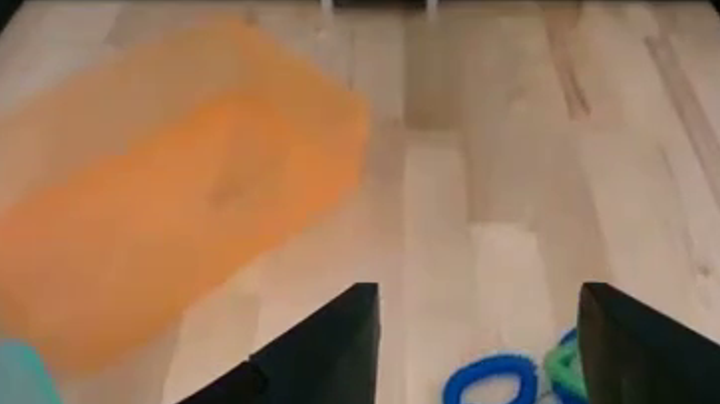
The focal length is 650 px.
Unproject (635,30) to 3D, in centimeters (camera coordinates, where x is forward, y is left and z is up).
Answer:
(60.9, -27.1, 16.9)

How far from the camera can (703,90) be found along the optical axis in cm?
54.4

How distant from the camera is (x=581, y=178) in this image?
478mm

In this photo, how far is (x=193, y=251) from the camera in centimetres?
40.8

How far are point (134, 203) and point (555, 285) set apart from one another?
11.87 inches

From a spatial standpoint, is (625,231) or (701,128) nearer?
(625,231)

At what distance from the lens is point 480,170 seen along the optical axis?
1.599 feet

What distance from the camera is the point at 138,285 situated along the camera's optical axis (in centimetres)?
39.0

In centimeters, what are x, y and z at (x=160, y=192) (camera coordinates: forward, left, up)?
(48.6, 14.4, 0.7)

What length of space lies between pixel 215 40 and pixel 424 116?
0.594 feet

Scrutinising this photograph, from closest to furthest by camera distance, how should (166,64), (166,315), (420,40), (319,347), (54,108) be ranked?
(319,347) → (166,315) → (54,108) → (166,64) → (420,40)

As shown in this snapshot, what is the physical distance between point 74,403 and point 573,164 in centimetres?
37.3

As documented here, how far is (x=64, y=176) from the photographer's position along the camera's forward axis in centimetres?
50.2

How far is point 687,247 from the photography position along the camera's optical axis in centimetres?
42.9

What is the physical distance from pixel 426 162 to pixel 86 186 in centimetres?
25.2

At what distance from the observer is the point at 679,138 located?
1.651ft

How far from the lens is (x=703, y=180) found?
47.1 centimetres

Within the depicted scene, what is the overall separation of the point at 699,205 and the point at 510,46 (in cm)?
23.3

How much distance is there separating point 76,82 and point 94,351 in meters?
0.206

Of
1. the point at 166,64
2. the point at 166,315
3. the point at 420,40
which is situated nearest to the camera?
the point at 166,315

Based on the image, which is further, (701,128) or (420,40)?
(420,40)

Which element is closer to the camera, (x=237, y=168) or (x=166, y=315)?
(x=166, y=315)

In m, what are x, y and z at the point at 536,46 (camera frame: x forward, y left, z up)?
(0.595, -0.167, 0.147)
